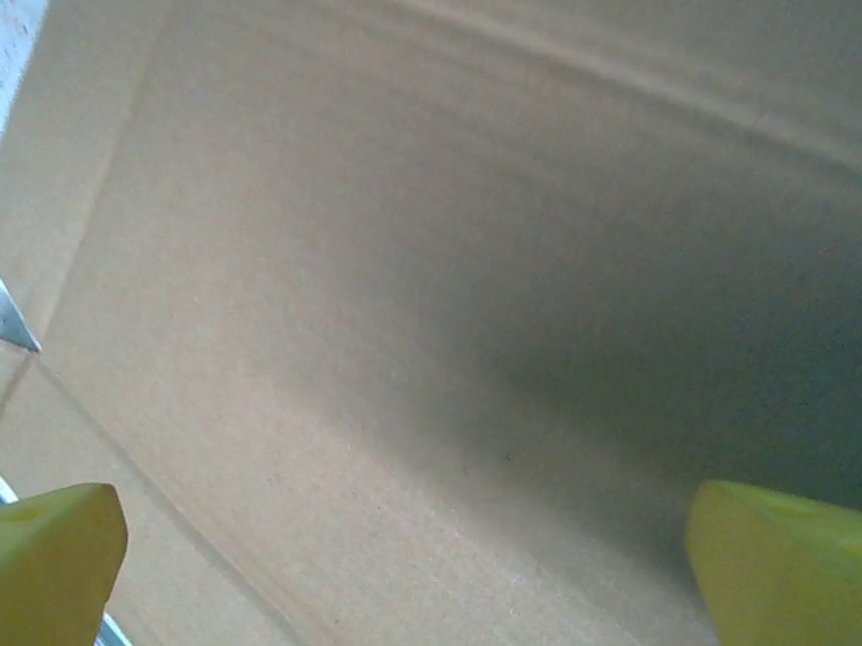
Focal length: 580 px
Is the cardboard seen at (411, 305) less than 3.5cm away from the gripper tips or not?
no
